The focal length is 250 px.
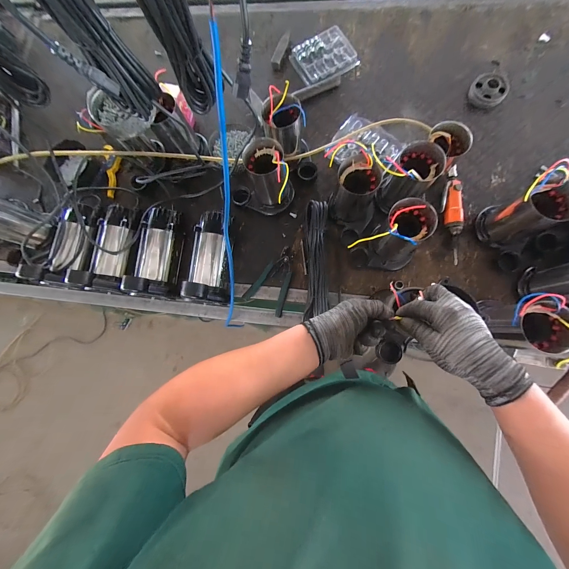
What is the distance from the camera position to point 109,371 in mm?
1635

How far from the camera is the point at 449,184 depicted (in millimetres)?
646

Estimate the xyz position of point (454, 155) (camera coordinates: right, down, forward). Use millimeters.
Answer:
(409, -310, 606)

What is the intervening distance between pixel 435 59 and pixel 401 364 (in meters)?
1.23

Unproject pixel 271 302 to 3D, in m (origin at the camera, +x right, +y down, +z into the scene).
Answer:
(-0.036, 0.049, 0.684)

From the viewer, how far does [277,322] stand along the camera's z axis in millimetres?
658

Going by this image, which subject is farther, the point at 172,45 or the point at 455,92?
the point at 455,92

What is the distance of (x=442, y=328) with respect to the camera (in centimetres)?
34.1

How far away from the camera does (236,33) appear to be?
2.573ft

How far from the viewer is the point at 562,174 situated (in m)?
0.49

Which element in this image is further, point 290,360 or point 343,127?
point 343,127

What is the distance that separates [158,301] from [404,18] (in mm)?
1134

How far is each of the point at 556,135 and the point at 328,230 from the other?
667mm

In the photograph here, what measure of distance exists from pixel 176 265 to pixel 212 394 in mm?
456

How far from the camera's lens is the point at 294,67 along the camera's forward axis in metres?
0.78

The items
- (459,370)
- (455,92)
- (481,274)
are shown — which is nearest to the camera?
(459,370)

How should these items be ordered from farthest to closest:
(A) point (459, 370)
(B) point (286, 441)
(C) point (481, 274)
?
(C) point (481, 274)
(A) point (459, 370)
(B) point (286, 441)

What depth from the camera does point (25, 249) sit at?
64.0 centimetres

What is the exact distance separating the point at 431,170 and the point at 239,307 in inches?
21.65

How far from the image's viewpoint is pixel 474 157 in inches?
27.15

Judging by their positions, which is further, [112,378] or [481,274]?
[112,378]

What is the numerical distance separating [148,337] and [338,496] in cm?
164.9

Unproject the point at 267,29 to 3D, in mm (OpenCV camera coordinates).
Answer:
(-57, -836, 827)
